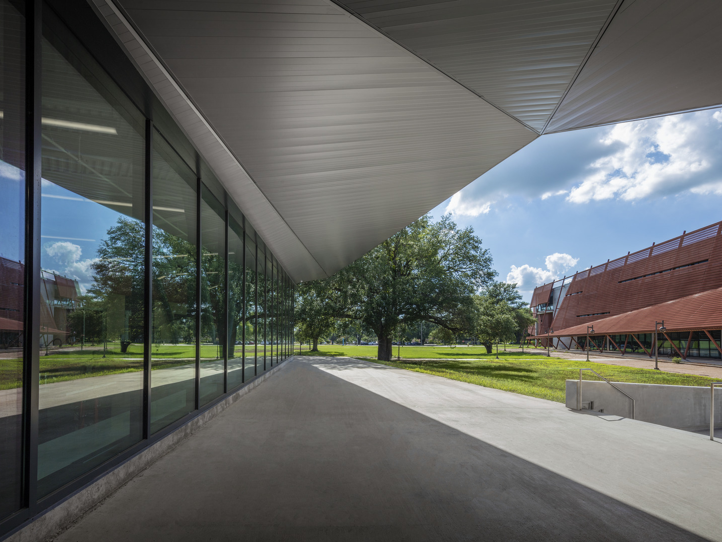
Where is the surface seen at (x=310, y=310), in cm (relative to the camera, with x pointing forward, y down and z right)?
(2770, 263, -339)

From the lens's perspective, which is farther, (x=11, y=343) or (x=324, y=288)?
(x=324, y=288)

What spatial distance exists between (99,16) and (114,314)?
9.08 ft

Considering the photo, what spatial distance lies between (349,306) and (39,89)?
2437cm

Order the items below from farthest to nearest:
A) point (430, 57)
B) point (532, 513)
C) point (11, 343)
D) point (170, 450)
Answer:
point (170, 450) → point (430, 57) → point (532, 513) → point (11, 343)

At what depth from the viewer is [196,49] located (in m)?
3.94

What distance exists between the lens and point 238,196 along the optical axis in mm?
8978

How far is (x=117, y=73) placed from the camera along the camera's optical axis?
4.29 metres

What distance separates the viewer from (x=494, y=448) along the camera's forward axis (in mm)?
5761

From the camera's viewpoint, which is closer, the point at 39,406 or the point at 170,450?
the point at 39,406

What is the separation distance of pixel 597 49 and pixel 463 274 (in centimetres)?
2542

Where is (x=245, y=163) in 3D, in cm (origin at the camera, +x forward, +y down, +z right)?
(688, -178, -191)

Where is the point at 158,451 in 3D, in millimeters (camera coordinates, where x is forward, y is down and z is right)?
(5104, 2228, -2494)

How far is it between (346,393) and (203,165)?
6.65 metres

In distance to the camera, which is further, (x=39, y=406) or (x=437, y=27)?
(x=437, y=27)

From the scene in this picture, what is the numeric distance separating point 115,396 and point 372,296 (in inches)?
861

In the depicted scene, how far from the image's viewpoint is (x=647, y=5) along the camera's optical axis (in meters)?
3.92

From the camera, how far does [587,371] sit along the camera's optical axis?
22.4 m

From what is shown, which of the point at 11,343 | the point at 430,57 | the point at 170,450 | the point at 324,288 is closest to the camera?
the point at 11,343

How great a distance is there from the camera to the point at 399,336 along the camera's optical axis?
27.7m

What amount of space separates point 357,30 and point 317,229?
809 cm

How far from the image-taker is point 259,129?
18.6 feet

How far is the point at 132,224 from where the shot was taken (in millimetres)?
4681
